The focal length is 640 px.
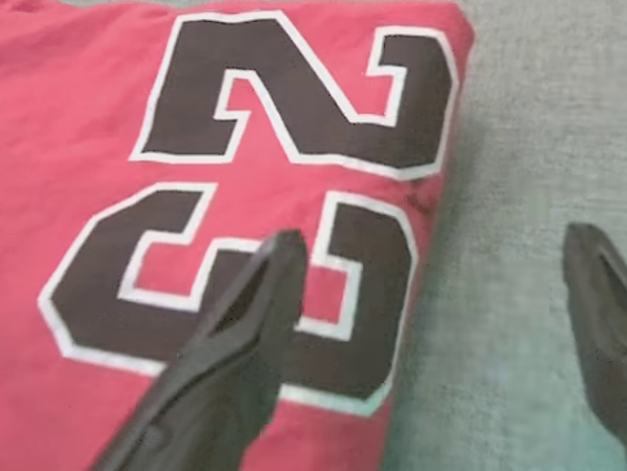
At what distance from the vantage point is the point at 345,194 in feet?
0.446

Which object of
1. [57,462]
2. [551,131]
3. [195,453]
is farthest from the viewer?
[551,131]

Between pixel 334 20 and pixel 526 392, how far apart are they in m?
0.100

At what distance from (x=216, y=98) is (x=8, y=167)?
56mm

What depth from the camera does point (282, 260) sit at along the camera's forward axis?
102 millimetres

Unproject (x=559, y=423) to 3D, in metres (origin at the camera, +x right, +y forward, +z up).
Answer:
(0.050, 0.126, -0.039)

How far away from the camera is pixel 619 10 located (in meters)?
0.172

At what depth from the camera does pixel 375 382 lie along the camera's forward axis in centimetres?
12.8

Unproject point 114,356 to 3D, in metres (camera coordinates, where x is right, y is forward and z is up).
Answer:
(-0.039, 0.136, -0.024)

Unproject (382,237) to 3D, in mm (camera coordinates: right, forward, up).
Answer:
(15, 134, 0)

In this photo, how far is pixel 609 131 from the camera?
0.501 ft

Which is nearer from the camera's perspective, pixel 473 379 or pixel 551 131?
pixel 473 379

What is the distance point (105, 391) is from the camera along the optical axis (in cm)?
13.4

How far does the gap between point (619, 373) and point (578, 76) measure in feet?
0.368

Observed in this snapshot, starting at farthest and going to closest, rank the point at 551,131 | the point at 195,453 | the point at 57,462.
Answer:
1. the point at 551,131
2. the point at 57,462
3. the point at 195,453

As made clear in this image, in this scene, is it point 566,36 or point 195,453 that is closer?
point 195,453

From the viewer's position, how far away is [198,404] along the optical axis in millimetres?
79

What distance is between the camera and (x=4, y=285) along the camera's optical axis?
15.5 centimetres

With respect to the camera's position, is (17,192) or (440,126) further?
(17,192)

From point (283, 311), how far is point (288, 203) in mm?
45

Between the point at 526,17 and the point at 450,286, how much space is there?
92 millimetres

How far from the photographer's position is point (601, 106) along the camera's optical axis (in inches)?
6.18
